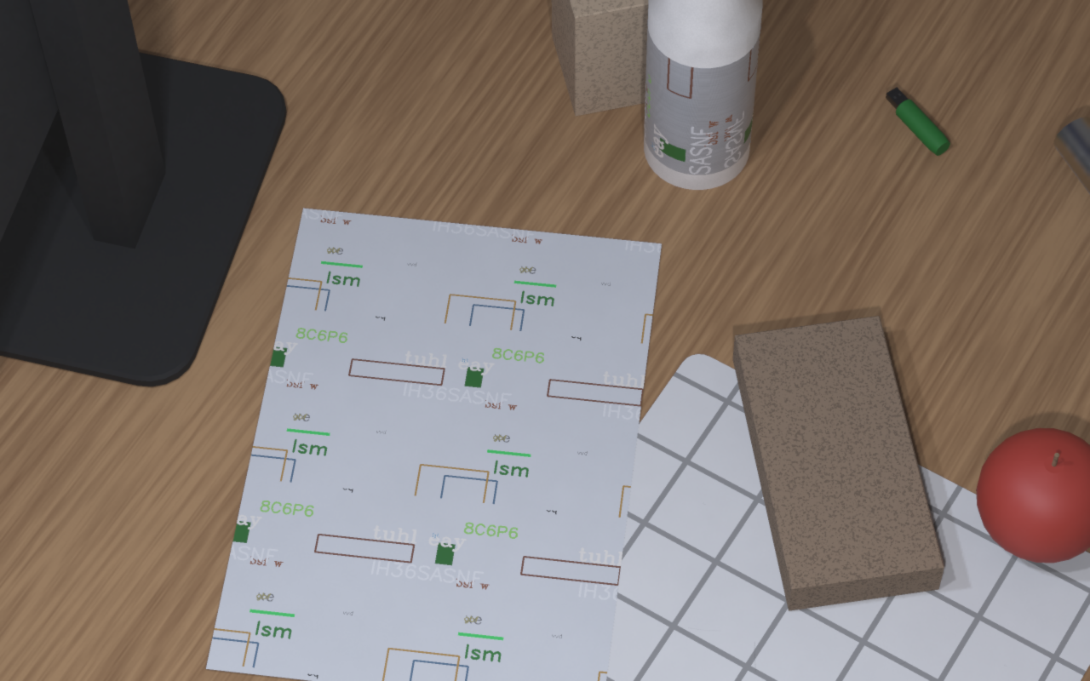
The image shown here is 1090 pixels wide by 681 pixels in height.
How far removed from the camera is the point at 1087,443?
145.1 cm

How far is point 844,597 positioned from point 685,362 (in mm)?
171

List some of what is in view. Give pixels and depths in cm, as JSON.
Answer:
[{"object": "box", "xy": [836, 464], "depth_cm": 147.8}]

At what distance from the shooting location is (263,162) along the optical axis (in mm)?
1612

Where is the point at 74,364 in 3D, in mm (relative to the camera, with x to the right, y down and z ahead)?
(-264, 14, 1540)

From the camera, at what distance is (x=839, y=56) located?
65.37 inches

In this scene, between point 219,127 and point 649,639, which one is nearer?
point 649,639

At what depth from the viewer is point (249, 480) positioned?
1.507 m

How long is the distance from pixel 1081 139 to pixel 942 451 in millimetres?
216

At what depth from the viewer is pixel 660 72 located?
1.533m

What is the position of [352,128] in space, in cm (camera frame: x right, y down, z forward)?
(-11.5, -12.6, 163.6)

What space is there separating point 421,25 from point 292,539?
0.359 m

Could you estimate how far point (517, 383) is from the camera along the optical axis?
153.8 centimetres

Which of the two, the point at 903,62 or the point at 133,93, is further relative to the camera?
the point at 903,62

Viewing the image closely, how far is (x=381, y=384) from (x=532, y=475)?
103 mm

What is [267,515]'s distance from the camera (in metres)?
1.496

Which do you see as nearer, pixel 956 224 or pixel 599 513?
pixel 599 513

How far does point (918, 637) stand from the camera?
1453mm
